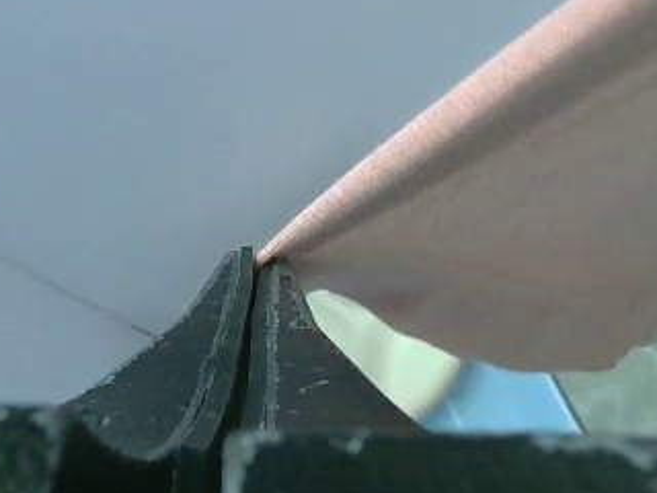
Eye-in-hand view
Pixel 64,77 is more remote from the camera than pixel 206,323 by 46.1 cm.
Looking at pixel 294,385 and pixel 643,331, the camera sits closer to pixel 294,385.
From the camera's viewpoint, the closer of pixel 432,415 and pixel 516,270 is pixel 516,270.
The 3D distance between pixel 64,77 and pixel 428,27 comes to 28.7 cm.
In this image, the depth of pixel 428,27 is roughly 64.2 cm.
